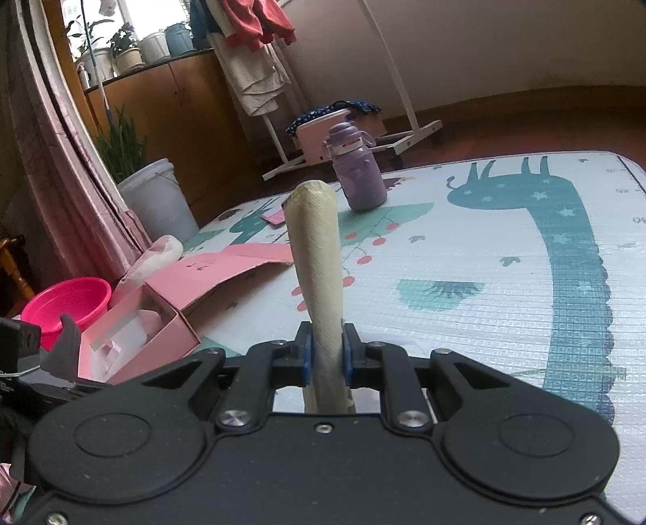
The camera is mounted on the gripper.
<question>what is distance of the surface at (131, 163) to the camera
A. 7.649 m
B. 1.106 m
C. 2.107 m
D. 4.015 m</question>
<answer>B.</answer>
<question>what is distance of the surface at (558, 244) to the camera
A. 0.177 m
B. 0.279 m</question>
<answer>B.</answer>
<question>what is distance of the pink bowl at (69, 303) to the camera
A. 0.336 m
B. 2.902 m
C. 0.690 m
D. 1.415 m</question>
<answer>C.</answer>
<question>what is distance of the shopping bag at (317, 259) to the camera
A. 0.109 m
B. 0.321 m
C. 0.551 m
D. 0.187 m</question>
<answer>A.</answer>
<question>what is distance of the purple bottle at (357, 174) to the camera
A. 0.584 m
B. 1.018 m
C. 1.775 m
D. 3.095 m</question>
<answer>A.</answer>
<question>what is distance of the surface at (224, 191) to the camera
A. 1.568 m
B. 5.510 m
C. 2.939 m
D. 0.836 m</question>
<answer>A.</answer>
